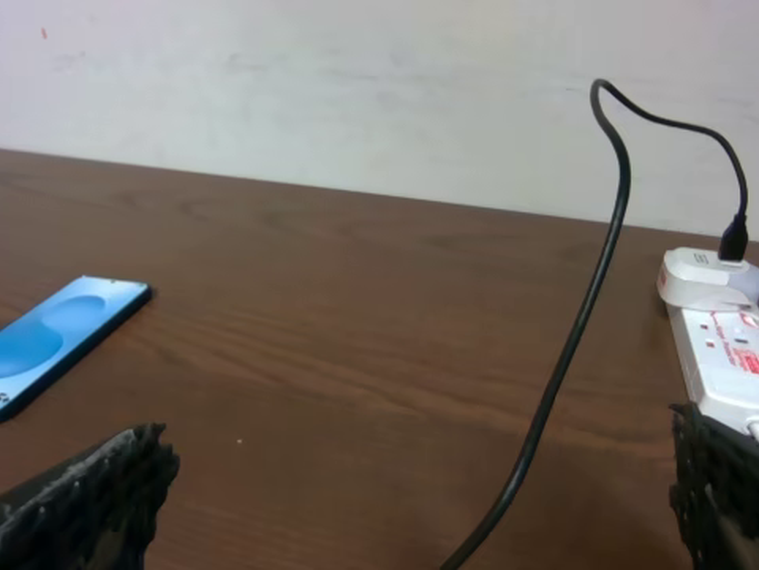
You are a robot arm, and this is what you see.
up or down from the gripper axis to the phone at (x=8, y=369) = down
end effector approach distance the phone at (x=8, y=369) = 21.3 cm
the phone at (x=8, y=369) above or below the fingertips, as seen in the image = above
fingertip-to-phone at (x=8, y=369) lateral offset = left by 27.1 cm
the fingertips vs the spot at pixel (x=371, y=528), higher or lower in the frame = higher
